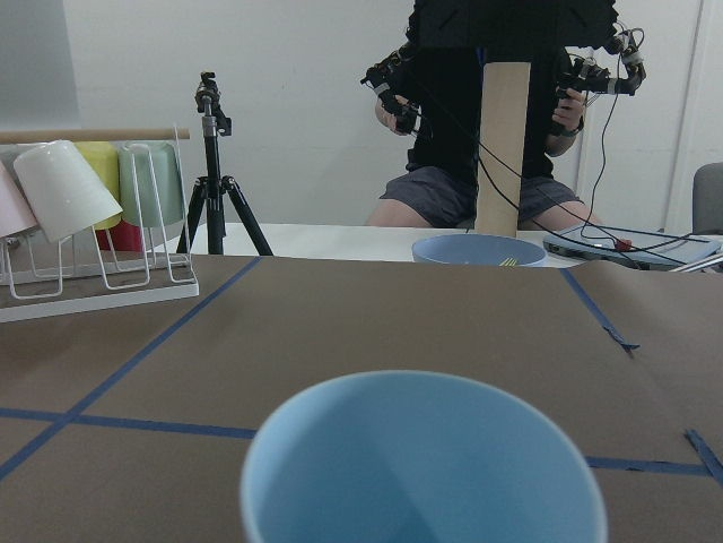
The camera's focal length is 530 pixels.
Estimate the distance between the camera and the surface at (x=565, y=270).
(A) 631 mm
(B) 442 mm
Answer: (A) 631 mm
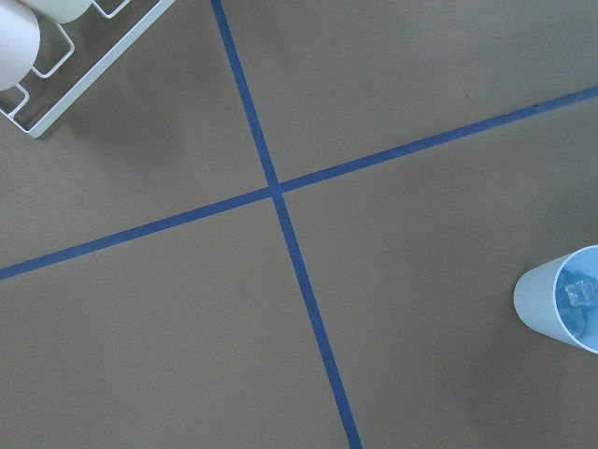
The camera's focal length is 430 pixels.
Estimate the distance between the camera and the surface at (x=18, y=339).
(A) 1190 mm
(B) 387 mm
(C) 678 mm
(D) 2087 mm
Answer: (B) 387 mm
